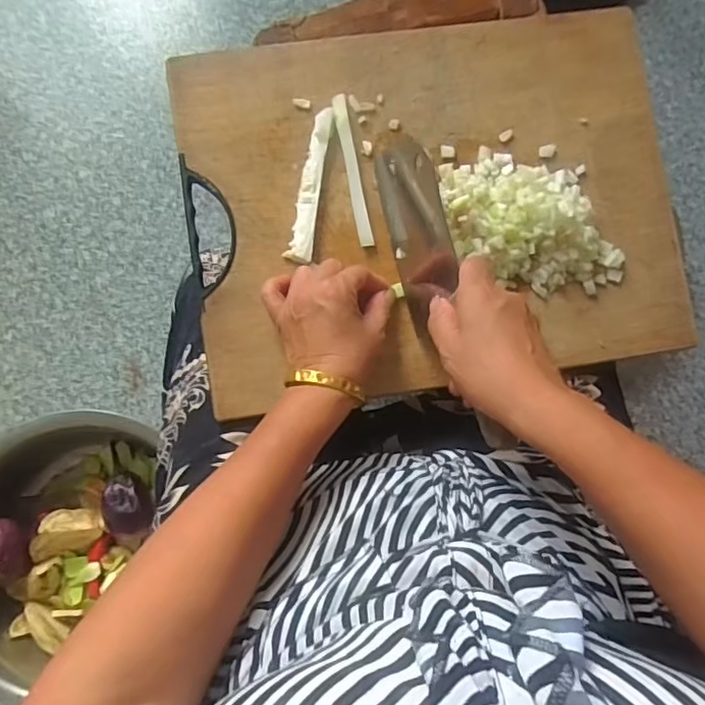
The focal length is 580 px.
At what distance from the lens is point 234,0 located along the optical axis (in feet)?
2.982

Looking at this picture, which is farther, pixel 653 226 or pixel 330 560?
pixel 653 226

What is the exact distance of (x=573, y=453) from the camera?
0.299 m

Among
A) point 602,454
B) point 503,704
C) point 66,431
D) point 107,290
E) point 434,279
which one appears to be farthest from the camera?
point 107,290

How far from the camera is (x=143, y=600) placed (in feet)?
0.912

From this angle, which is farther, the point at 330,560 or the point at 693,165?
the point at 693,165

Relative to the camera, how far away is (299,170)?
470 millimetres

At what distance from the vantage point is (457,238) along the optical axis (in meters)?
0.460

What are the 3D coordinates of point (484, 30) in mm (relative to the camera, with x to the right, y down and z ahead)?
(112, -273, 491)

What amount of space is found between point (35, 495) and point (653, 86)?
3.706ft

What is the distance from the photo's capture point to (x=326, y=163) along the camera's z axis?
1.529 feet

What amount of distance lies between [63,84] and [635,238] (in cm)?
84.3

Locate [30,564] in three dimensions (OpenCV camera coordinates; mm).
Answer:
(-416, 274, 747)

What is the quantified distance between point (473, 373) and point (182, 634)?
0.204 m

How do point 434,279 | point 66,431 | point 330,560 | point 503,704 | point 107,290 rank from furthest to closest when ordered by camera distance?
point 107,290, point 66,431, point 434,279, point 330,560, point 503,704

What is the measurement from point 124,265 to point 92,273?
0.156ft

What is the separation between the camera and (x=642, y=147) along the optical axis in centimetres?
48.6

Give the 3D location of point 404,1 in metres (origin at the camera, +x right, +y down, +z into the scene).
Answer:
(0.046, -0.310, 0.512)

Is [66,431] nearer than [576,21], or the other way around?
[576,21]

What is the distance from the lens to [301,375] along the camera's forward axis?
1.271 ft

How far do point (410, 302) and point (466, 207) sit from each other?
0.278 feet

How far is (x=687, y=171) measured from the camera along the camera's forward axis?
921 mm

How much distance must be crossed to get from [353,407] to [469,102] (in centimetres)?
28.1
